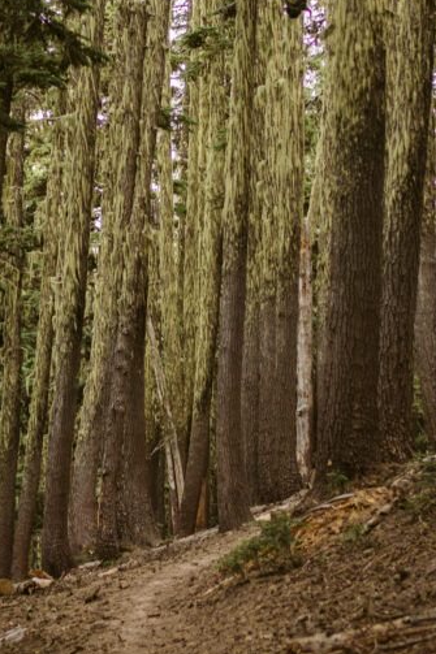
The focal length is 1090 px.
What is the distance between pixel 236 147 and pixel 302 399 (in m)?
8.04

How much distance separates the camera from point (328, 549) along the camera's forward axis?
10.4 m

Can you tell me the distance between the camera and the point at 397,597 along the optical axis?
801 centimetres

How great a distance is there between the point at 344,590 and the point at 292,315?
37.0 feet

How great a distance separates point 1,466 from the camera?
23.1m

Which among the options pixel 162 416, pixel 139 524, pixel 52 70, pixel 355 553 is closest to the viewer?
pixel 355 553

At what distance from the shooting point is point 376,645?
7064 millimetres

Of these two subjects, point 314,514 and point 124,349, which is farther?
point 124,349

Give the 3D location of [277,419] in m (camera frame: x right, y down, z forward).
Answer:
(1.03, 1.59, 19.03)

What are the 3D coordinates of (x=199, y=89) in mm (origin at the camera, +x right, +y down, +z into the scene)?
(-493, -6476, 29259)

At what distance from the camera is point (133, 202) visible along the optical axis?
64.4 feet

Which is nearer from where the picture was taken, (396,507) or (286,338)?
(396,507)

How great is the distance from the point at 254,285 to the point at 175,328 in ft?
22.5

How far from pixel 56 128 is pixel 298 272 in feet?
23.2

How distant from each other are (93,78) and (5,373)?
327 inches

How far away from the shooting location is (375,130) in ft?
39.9

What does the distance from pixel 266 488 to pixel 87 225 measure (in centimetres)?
559

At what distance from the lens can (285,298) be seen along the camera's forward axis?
65.5ft

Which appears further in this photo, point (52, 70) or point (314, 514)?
point (52, 70)

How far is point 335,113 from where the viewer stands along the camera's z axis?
12391mm

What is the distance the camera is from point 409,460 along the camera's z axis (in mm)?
12716

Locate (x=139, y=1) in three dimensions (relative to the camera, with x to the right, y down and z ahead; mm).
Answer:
(-1503, -6285, 20649)

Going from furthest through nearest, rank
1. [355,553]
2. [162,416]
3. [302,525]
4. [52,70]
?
[162,416] → [52,70] → [302,525] → [355,553]
